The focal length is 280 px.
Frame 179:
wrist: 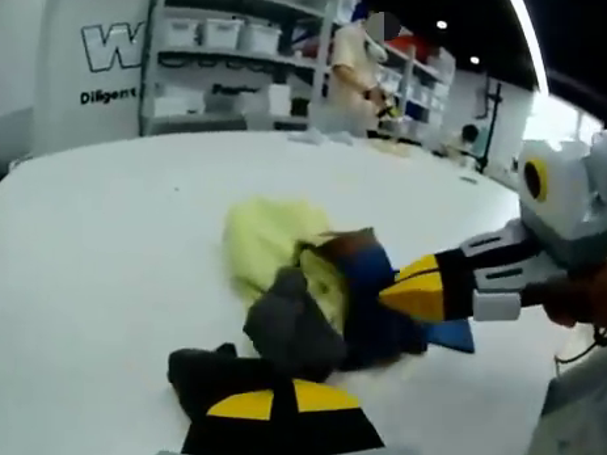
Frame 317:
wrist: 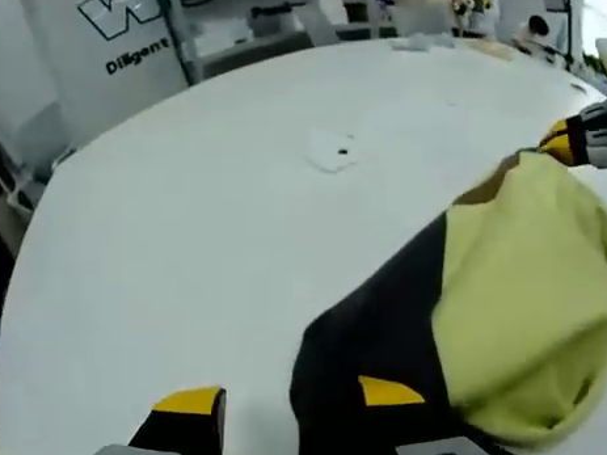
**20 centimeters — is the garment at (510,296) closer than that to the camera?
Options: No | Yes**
Yes

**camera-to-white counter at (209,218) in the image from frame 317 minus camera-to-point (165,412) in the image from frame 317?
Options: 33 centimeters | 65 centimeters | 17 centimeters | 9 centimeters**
17 centimeters

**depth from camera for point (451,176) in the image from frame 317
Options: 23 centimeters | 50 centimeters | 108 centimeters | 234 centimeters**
23 centimeters

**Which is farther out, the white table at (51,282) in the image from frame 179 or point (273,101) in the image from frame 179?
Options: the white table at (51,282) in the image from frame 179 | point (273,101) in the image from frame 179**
point (273,101) in the image from frame 179

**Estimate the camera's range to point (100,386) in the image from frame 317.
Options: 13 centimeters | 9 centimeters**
13 centimeters

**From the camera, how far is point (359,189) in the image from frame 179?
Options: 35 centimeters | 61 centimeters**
61 centimeters

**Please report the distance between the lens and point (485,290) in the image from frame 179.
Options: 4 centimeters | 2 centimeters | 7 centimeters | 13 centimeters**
13 centimeters

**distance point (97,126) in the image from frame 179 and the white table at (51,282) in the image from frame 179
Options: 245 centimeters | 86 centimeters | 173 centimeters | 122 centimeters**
245 centimeters

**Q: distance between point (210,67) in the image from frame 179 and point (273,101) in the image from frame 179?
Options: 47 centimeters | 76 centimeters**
76 centimeters

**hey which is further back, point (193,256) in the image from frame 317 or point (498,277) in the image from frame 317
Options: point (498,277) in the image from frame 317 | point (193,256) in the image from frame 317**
point (193,256) in the image from frame 317

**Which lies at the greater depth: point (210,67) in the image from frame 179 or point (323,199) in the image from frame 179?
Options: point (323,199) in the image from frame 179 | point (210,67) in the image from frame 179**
point (210,67) in the image from frame 179

